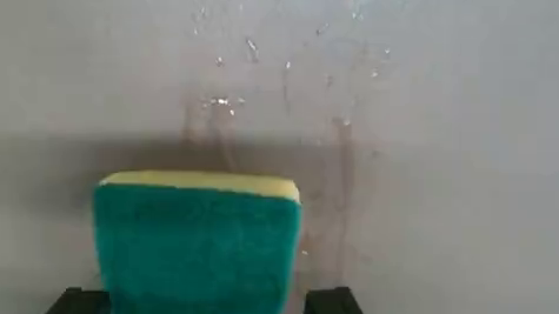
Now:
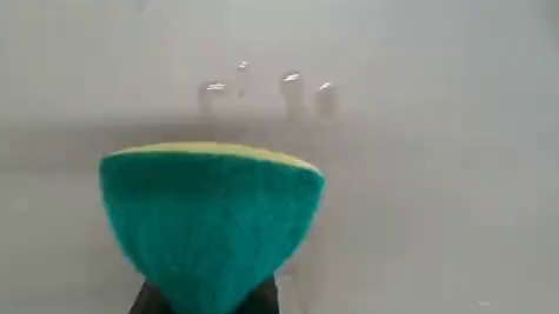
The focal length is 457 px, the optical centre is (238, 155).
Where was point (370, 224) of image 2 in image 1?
[441, 179]
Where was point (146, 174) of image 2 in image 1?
moved
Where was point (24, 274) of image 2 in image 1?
out of view
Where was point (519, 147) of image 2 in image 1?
out of view
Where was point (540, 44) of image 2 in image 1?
out of view
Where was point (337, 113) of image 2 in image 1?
out of view
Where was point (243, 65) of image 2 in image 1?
out of view
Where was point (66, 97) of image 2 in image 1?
out of view
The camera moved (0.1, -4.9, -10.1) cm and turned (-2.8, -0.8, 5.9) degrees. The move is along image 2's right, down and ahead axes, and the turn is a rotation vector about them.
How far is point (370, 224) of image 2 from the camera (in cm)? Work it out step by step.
Same point in image 1: (441, 179)
Lens distortion: small
With the camera's turn undone = (441, 179) rotated by (2.8, 0.8, -5.9) degrees = (449, 135)
Disparity in y = 135 − 224 = -89 px
Pixels from centre = 135 − 155 = -20 px
Depth = (focal length × move down − pixels from centre × move ahead) / disparity = (457 × (-4.9) − (-20) × (-10.1)) / (-89) = (-2239.3 − 202) / (-89) = -2441.3 / (-89) = 27.4 cm
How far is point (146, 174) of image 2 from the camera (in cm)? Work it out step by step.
Same point in image 1: it moved, so can't triangulate
Estimated depth ≈ 12.6 cm
